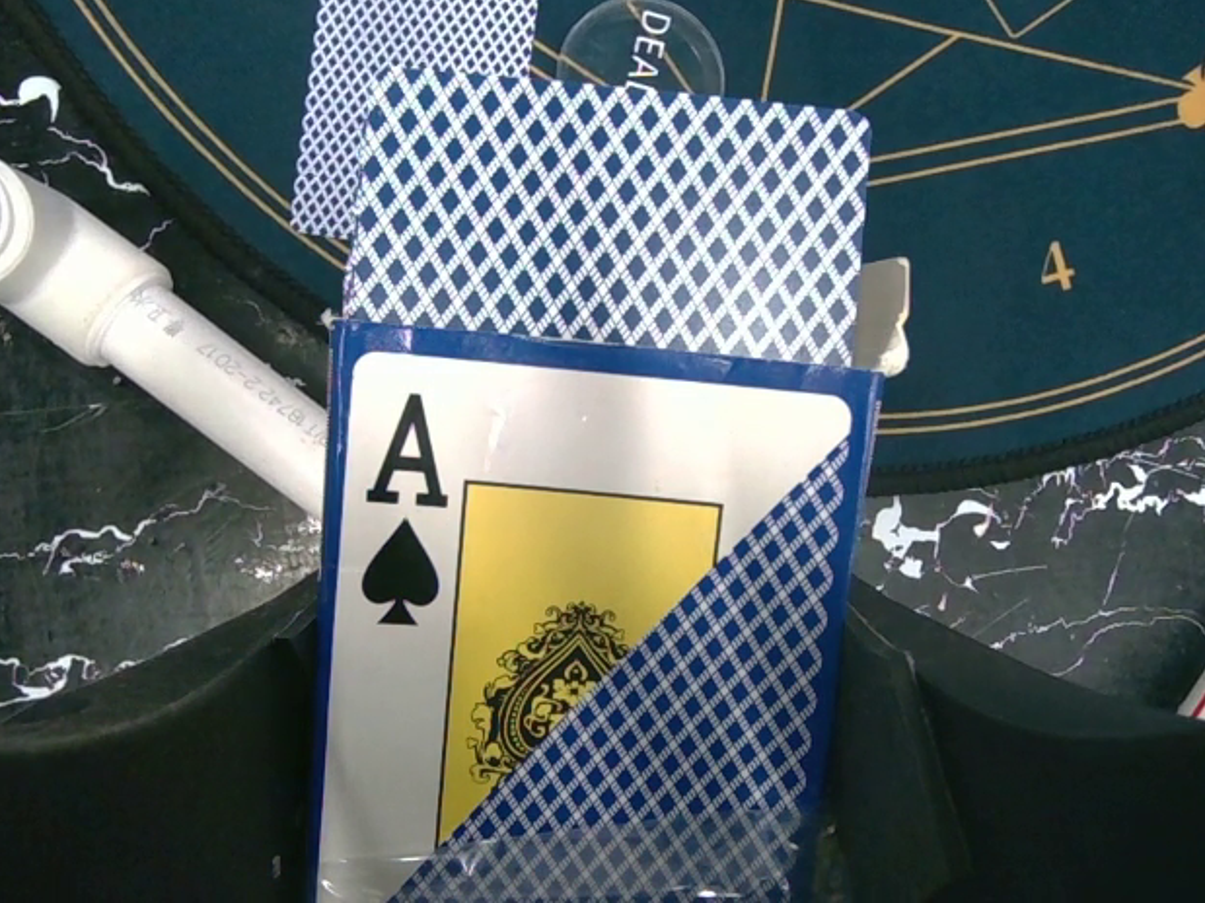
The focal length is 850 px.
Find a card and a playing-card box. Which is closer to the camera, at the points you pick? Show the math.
Card: pixel (409, 18), depth ≈ 24.7 cm
Playing-card box: pixel (592, 495), depth ≈ 10.1 cm
Depths: 10.1 < 24.7
Answer: playing-card box
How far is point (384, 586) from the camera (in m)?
0.10
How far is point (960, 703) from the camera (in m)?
0.07
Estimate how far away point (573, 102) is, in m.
0.10
